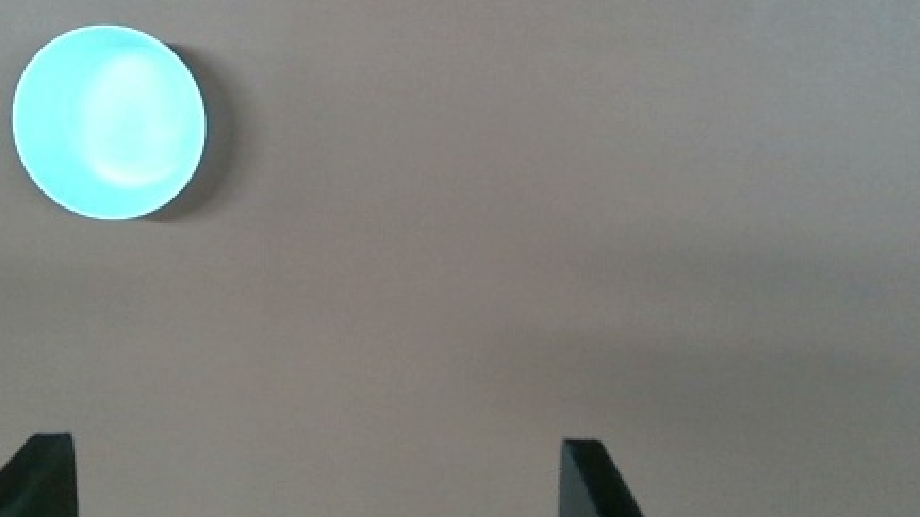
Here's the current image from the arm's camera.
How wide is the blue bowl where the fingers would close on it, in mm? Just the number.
117
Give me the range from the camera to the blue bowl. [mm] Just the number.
537
